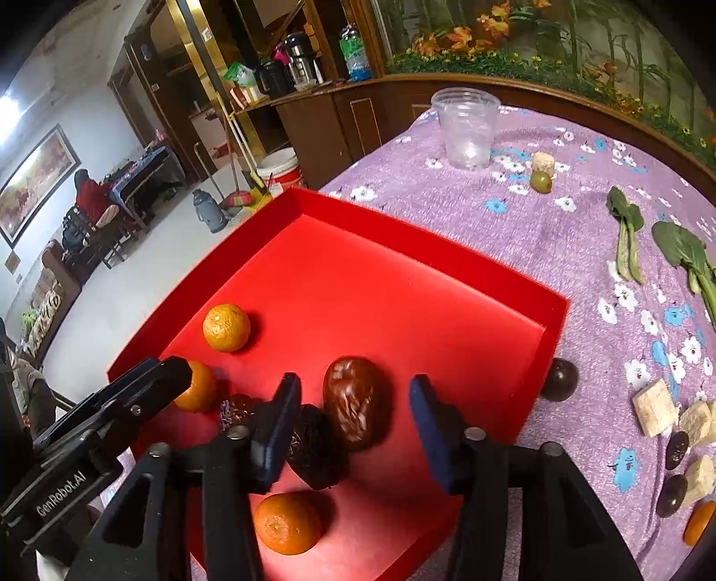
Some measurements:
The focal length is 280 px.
Operator: How far does the fuzzy purple floral cloth at [560, 250] lie from the point of view of this shot, in cm? Format: JSON
Robot: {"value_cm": 17.3}
Operator: Out of the surface at [350, 325] and the surface at [444, 199], which one is the farther away? Format: JSON
Robot: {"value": "surface at [444, 199]"}
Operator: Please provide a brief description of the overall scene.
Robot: A black two-fingered gripper is positioned over a red tray containing small orange citrus fruits and dark, wrinkled dried fruits. The tray rests on a table covered with a purple floral cloth, on which leafy greens, pale chunks, dark oval items and a clear plastic cup are also placed. In the background, a person in red sits at a table in a room with a framed picture on the wall.
Operator: Depth of the surface at [190, 170] minus depth of the surface at [448, 84], in cm? Format: JSON
Robot: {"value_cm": 193.3}
Operator: Camera-to-smooth date at [357, 402] range, in cm? Format: JSON
Robot: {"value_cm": 12.2}
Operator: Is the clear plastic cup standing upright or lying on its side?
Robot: Standing upright
